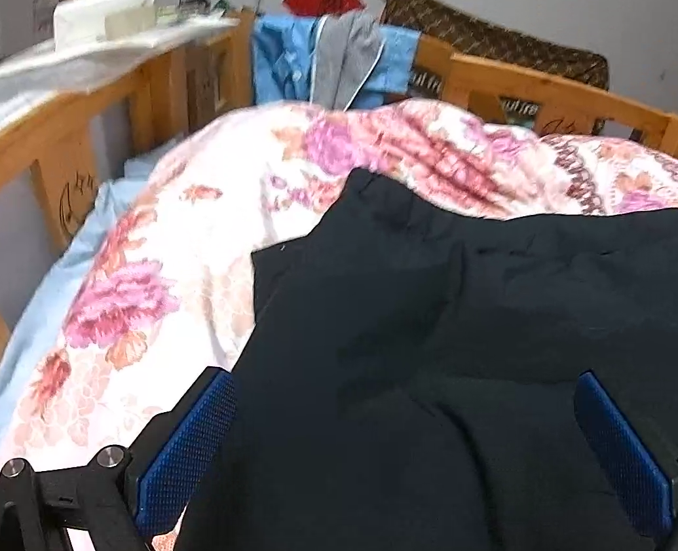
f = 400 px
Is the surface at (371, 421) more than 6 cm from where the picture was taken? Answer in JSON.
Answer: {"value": true}
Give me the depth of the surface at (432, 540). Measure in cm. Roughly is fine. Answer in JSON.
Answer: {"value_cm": 12}
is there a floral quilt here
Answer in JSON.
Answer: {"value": true}
